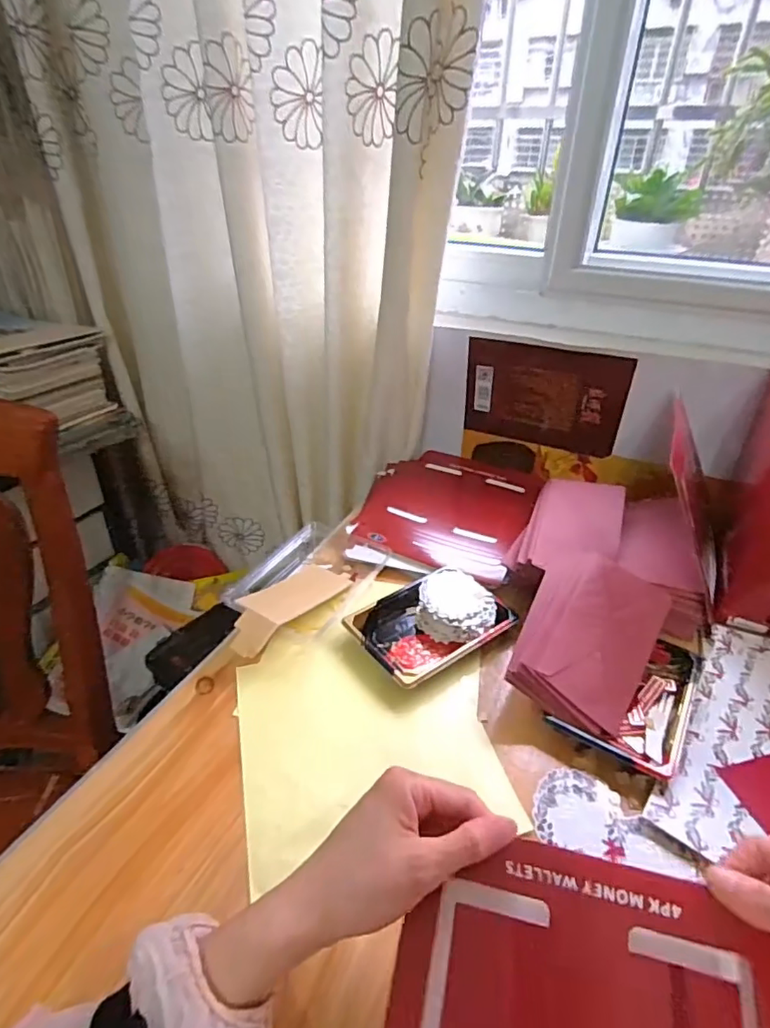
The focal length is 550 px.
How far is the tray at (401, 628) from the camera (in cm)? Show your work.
Endpoints: (382, 669), (498, 600)
Actual span ≈ 14.6 cm
Span in pixels = √((498 - 382)² + (669 - 600)²) = 135 px
Depth = focal length · actual span / span in pixels = 550 · 14.6 / 135 = 59.5 cm
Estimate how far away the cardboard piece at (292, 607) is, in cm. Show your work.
Endpoints: (235, 654), (344, 573)
Actual span ≈ 15.2 cm
Span in pixels = √((344 - 235)² + (654 - 573)²) = 136 px
Depth = focal length · actual span / span in pixels = 550 · 15.2 / 136 = 61.5 cm
